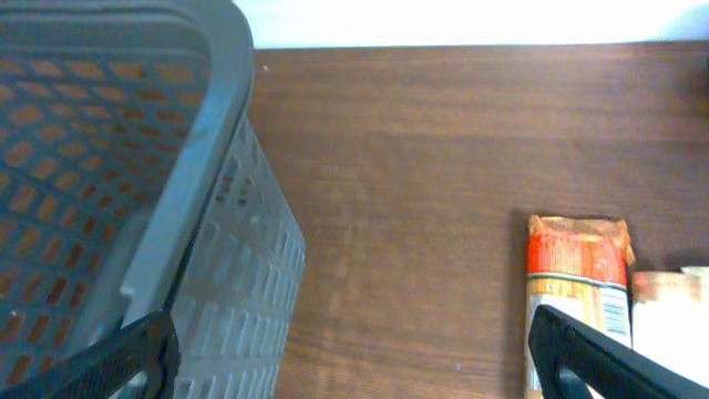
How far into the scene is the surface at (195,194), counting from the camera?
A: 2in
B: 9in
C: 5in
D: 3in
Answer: C
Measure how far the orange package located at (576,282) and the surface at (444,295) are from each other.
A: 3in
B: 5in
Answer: B
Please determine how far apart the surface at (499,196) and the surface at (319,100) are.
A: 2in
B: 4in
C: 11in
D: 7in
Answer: C
